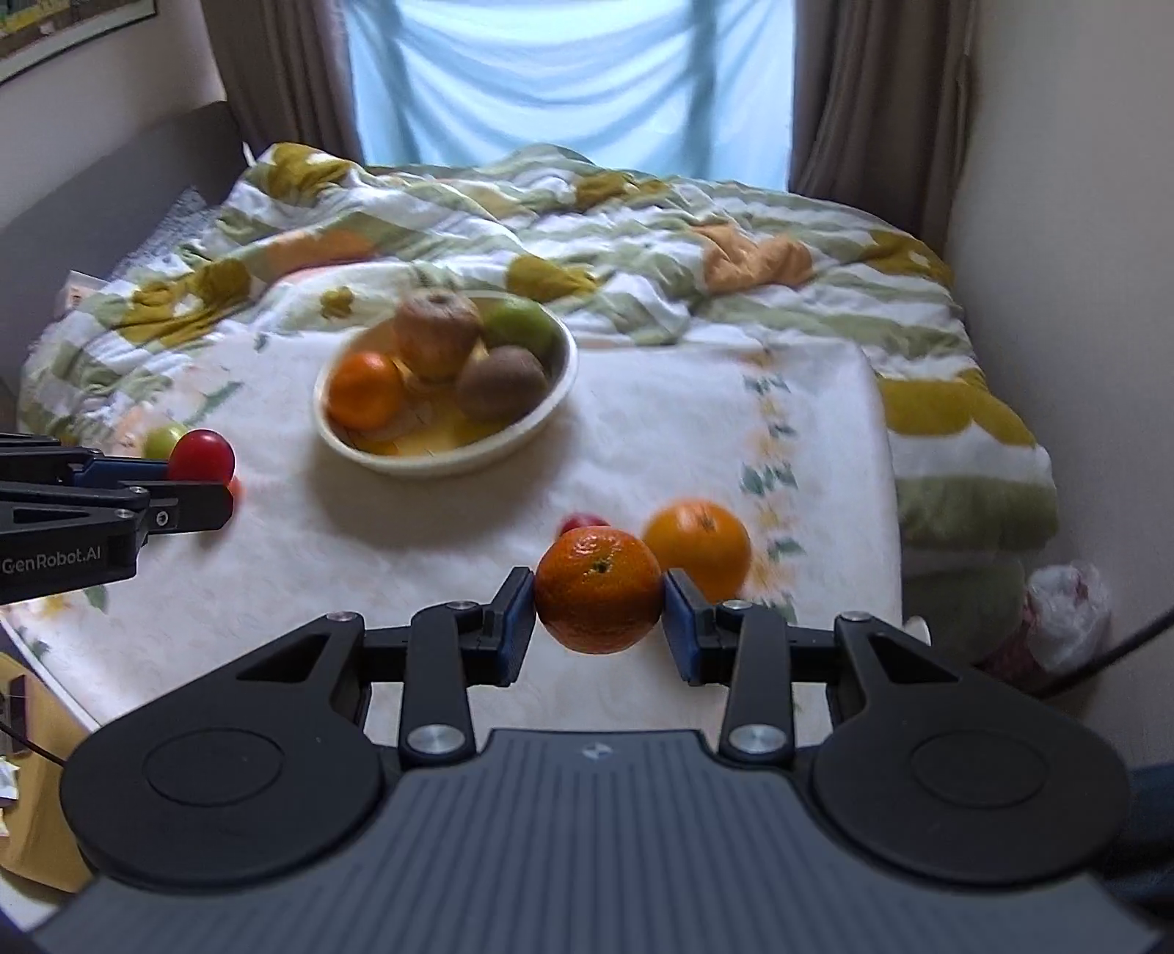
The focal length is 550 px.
Give the depth of the small green fruit at column 519, row 323 relative to the camera.
A. 22.7 centimetres B. 107.3 centimetres C. 64.0 centimetres D. 38.1 centimetres
Answer: D. 38.1 centimetres
Hey, how wide's the mandarin at column 596, row 584?
A. 3.1 centimetres B. 6.0 centimetres C. 1.6 centimetres D. 0.8 centimetres
Answer: A. 3.1 centimetres
the depth at the mandarin at column 596, row 584?
A. 12.4 centimetres B. 26.1 centimetres
Answer: A. 12.4 centimetres
